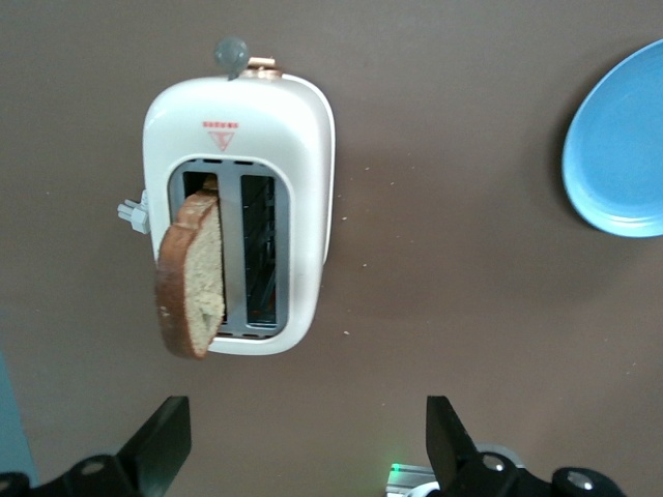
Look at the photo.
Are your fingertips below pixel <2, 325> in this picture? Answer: Yes.
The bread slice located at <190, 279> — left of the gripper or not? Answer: Yes
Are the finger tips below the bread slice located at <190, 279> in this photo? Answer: Yes.
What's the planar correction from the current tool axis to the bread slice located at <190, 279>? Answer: It's 0.082m to the left and 0.038m up in the gripper's frame.
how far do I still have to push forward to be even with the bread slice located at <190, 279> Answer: Around 0.093m to go.
